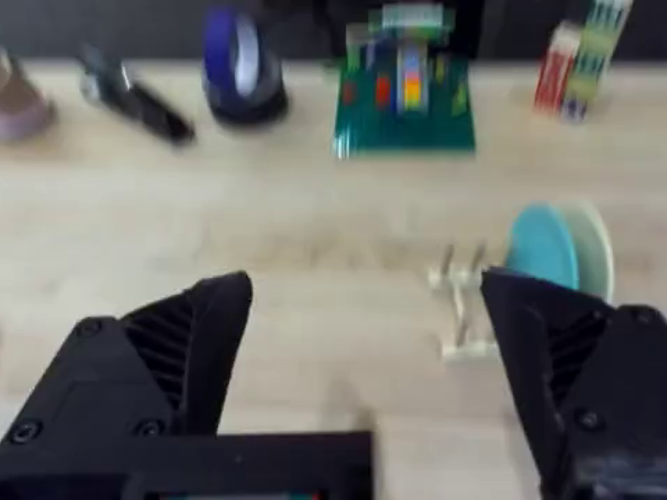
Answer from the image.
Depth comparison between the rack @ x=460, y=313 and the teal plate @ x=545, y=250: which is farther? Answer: The rack sits farther back.
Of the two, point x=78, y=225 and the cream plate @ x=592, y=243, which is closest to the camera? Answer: I'd say the cream plate @ x=592, y=243.
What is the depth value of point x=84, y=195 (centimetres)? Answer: About 56.8 cm from the camera.
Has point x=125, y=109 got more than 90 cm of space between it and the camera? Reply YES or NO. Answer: NO.
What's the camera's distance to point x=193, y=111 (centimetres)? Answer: 62.8 cm from the camera.
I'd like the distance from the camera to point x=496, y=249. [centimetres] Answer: 47.9 cm from the camera.
